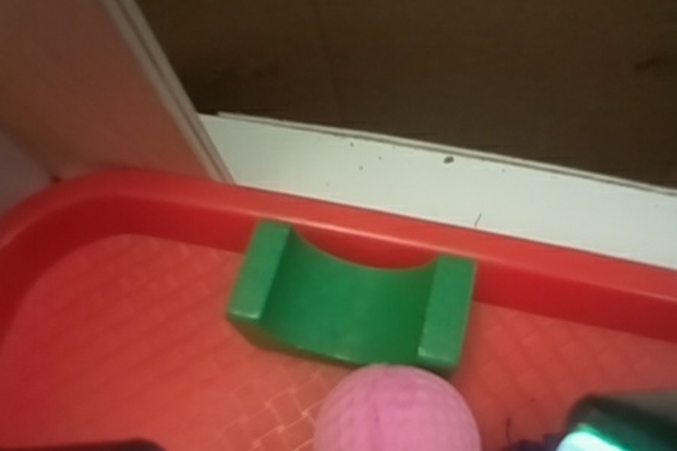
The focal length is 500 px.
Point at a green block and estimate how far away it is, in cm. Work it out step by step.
Position in the image: (304, 302)
Edge pixels: (239, 279), (466, 323)
Span in the image = √((466 − 239)² + (323 − 279)²) = 231 px
Actual span ≈ 6.2 cm
Depth = focal length × actual span / span in the image = 500 × 6.2 / 231 = 13.4 cm
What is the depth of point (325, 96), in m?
0.226
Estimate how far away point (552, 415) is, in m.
0.148
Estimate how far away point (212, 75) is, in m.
0.217
